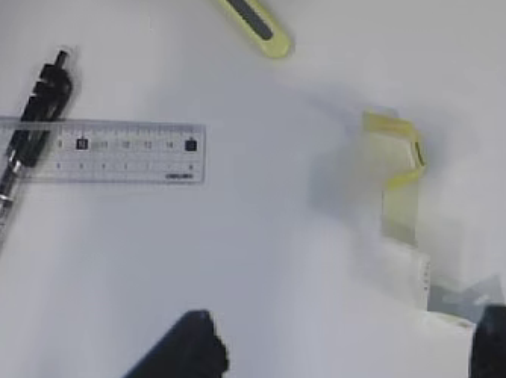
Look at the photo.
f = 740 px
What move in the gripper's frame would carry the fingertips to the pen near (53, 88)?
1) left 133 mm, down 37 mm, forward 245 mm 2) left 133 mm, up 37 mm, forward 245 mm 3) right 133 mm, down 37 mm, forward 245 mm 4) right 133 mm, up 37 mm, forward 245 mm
1
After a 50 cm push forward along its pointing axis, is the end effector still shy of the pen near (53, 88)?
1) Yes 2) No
2
